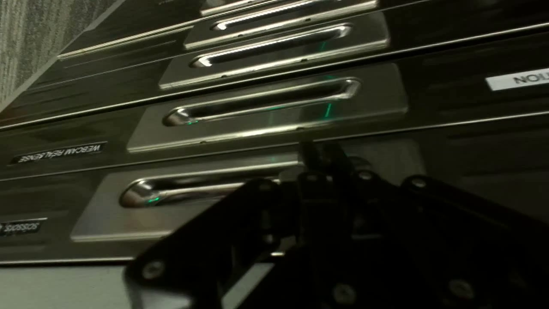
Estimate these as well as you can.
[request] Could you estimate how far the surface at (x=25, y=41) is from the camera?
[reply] Around 100.5cm
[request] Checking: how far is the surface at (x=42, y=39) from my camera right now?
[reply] Around 99.3cm
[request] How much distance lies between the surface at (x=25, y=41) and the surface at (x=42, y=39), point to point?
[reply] Around 6.2cm
